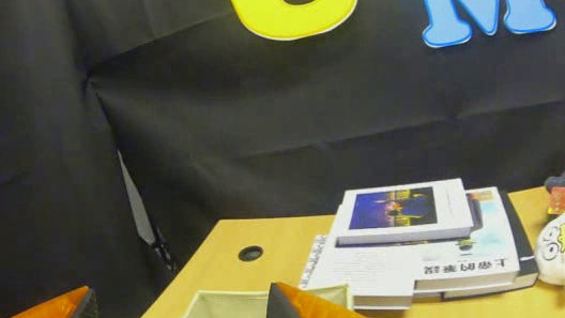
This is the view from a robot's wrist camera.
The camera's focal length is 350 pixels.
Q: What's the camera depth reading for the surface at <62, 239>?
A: Around 710 mm
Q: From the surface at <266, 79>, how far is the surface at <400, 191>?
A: Around 411 mm
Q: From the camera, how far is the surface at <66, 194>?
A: Around 745 mm
